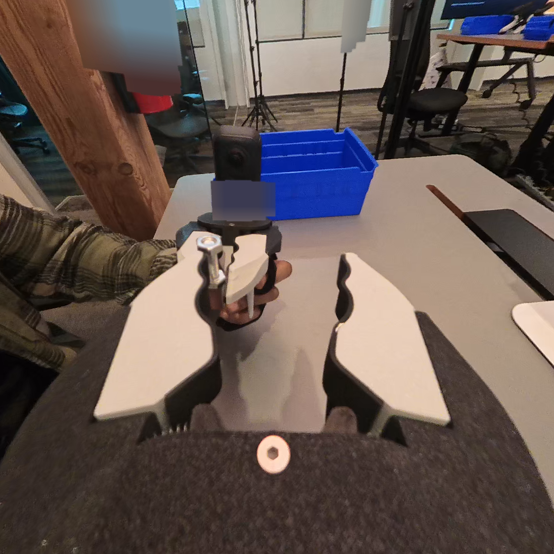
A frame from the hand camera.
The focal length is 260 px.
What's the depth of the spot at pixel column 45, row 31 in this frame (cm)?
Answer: Maybe 48.9 centimeters.
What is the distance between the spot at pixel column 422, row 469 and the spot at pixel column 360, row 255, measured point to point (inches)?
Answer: I'd say 16.2 inches.
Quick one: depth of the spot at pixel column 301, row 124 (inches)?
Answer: Roughly 135.0 inches from the viewpoint.
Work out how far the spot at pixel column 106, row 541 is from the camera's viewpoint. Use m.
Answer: Around 0.040 meters.
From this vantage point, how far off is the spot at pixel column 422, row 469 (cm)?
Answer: It's roughly 4.8 centimeters from the lens.
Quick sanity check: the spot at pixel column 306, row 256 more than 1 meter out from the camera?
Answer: No.
